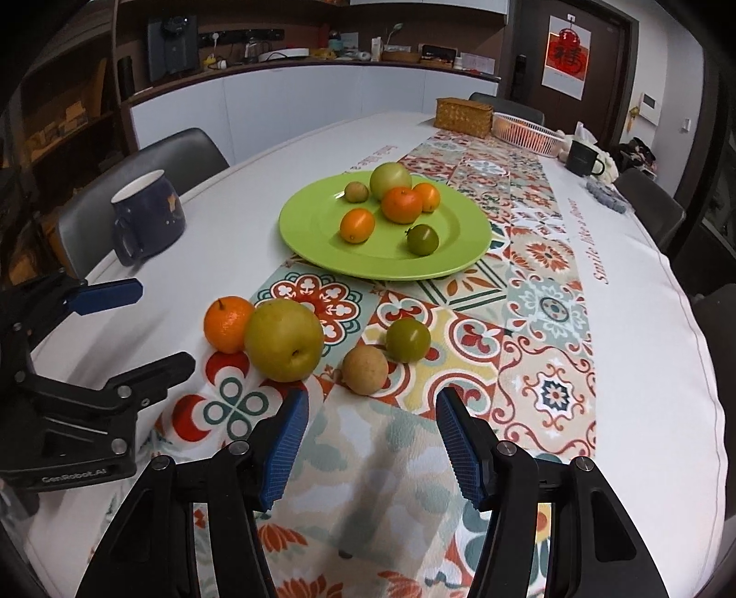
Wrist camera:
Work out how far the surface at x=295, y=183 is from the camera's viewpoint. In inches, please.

Approximately 14.8 inches

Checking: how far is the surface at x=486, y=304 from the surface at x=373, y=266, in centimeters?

Approximately 10.0 centimeters

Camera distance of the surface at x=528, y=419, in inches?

Approximately 6.3 inches

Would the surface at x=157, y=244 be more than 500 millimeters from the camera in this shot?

No

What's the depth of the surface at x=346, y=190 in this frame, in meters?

Approximately 0.308 meters

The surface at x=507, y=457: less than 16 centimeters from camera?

Yes

